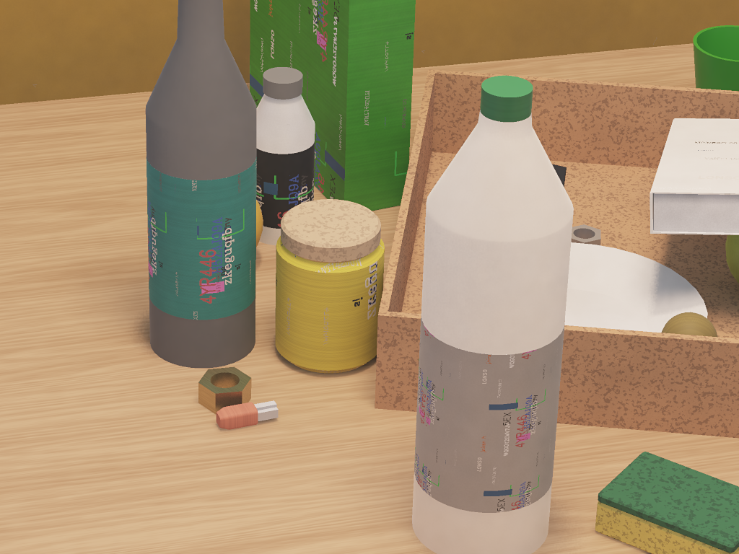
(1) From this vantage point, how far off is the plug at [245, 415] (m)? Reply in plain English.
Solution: Maybe 1.65m.
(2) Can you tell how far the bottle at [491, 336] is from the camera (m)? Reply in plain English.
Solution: I'd say 1.45m.
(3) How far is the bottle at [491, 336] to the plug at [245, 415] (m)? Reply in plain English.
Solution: Roughly 0.27m.
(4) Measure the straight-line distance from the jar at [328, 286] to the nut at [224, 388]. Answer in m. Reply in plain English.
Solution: Just about 0.10m.
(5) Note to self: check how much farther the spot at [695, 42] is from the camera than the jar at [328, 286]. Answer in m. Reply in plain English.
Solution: Approximately 0.37m.
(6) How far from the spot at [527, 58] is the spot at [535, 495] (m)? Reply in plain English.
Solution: Looks like 0.84m.
